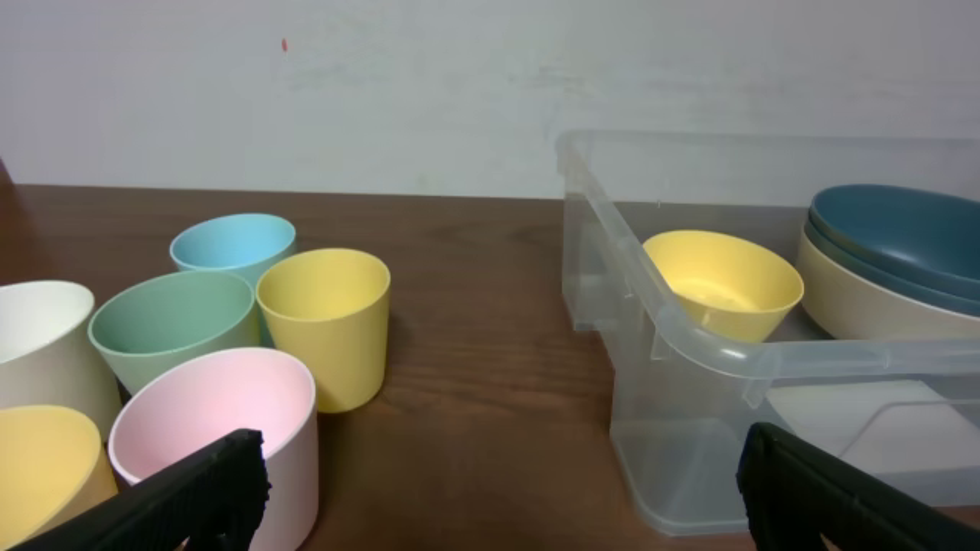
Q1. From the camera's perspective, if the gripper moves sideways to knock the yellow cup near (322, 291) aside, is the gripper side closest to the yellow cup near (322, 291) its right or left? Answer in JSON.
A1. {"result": "left"}

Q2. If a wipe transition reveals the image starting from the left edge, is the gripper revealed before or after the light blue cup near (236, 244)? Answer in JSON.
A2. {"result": "after"}

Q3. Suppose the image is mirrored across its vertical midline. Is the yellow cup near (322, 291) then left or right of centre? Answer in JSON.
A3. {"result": "right"}

